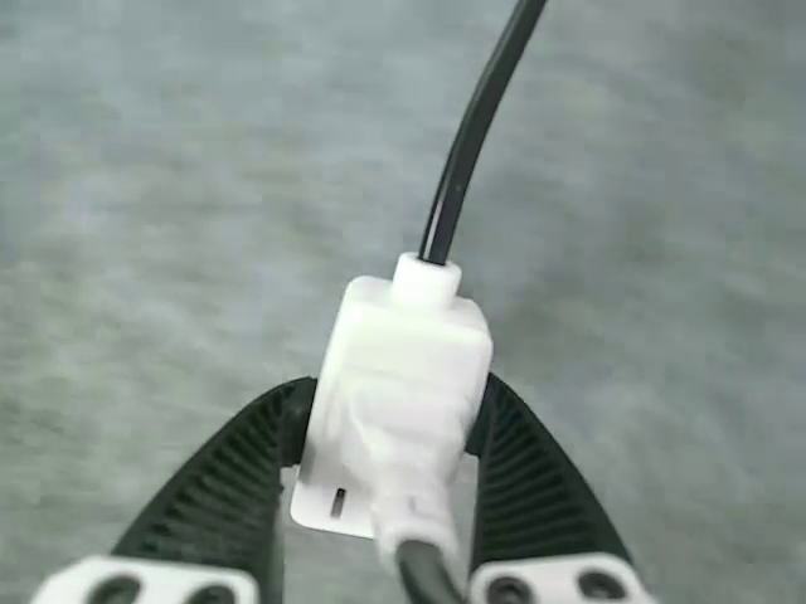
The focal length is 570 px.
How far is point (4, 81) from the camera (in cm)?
14.1
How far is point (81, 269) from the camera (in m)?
0.156
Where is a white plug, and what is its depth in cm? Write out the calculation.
Position in the image: (409, 349)
Edges: (315, 396), (473, 422)
Size in pixels = sqrt((473 - 315)^2 + (422 - 396)^2) = 160 px
Real size: about 3.3 cm
Distance from the camera = focal length * real size / size in pixels = 570 * 3.3 / 160 = 11.8 cm
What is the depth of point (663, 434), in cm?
17.1
